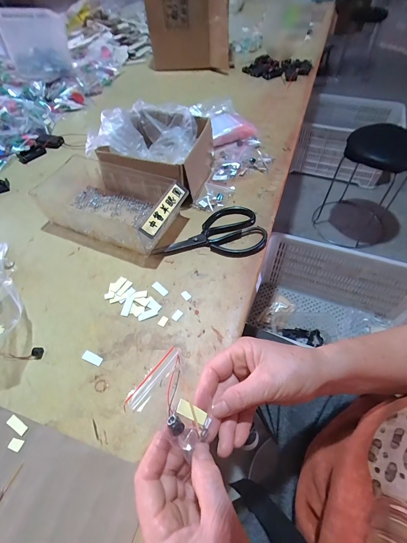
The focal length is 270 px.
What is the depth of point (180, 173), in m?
0.478
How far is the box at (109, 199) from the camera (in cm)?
47.4
